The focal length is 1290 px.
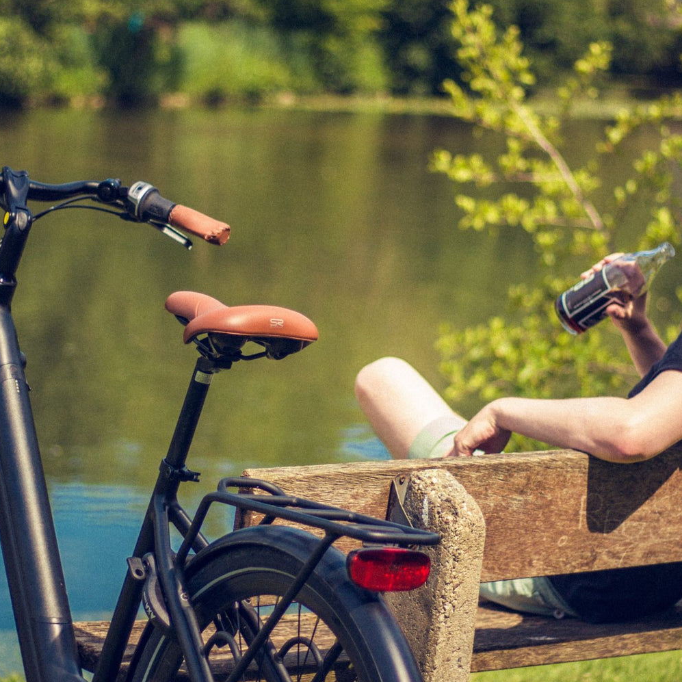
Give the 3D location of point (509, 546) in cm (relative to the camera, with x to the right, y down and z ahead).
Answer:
(29, 36, 227)

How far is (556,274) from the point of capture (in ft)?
18.3

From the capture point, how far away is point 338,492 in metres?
2.10

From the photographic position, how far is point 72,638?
7.75 feet

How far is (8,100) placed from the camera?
96.3 feet

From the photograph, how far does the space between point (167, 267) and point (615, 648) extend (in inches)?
333

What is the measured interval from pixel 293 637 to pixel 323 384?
552 cm

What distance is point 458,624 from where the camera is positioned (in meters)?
2.04

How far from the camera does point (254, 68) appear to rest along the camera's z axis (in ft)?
123

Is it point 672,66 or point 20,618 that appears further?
point 672,66

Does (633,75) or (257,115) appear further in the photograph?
(633,75)

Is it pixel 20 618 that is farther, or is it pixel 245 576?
pixel 20 618

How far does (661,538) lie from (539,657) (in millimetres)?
327

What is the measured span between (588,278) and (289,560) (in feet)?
4.52

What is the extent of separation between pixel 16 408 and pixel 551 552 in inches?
41.1

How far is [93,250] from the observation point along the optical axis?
11081mm

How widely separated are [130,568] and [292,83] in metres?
39.0

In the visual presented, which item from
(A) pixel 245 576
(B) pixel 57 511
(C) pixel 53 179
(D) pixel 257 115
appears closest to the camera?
(A) pixel 245 576

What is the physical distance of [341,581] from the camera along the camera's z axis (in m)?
1.79

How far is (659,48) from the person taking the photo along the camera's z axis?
53376mm

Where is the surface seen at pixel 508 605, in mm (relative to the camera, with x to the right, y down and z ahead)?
(357, 564, 2765)

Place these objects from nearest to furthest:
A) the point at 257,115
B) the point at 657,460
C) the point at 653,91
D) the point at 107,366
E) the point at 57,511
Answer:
the point at 657,460
the point at 57,511
the point at 107,366
the point at 257,115
the point at 653,91

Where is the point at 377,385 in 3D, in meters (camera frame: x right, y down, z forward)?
(0.09, 0.11, 3.09)
